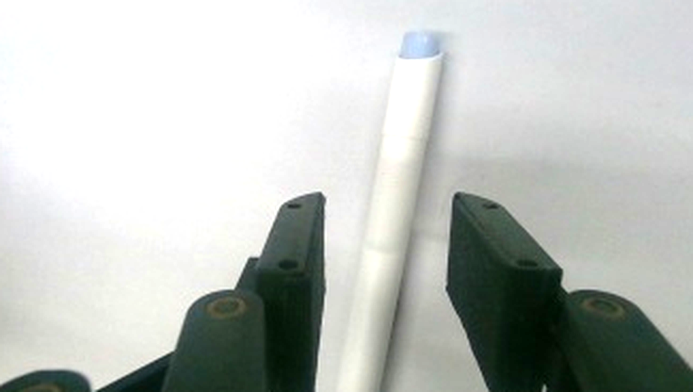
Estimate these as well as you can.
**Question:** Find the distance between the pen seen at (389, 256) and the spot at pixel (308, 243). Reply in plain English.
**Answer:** In the real scene, the pen seen at (389, 256) and the spot at pixel (308, 243) are separated by 0.056 m, point to point.

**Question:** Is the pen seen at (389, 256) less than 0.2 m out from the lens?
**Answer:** Yes.

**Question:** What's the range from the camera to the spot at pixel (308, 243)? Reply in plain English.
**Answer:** The camera is separated from the spot at pixel (308, 243) by 0.079 m.

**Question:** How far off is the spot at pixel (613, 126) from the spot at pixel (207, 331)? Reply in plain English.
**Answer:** Measured point to point, the spot at pixel (207, 331) and the spot at pixel (613, 126) are 0.110 m apart.

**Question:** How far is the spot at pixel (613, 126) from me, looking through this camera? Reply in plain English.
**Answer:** Judging by eye, the spot at pixel (613, 126) is 0.119 m from the camera.

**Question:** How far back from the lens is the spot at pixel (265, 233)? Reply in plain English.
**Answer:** The picture puts the spot at pixel (265, 233) at a depth of 0.150 m.

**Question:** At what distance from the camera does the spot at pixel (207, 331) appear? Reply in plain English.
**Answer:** The spot at pixel (207, 331) sits 0.063 m from the camera.

